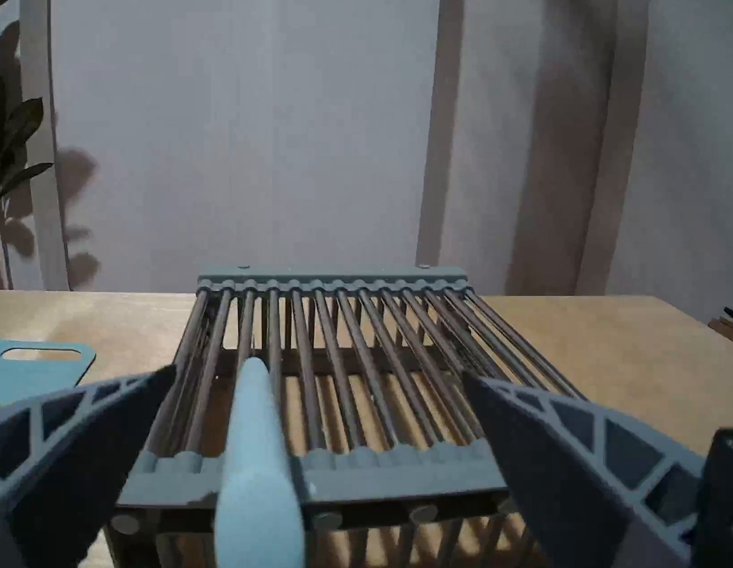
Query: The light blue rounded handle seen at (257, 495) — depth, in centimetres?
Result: 9.1 cm.
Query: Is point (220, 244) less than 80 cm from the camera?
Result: No.
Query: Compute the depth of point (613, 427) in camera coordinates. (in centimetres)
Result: 8.1 cm.
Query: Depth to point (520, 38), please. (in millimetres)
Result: 1532 mm.
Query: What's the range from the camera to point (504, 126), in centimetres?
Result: 163.6 cm.
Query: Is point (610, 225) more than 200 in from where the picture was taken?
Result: No.
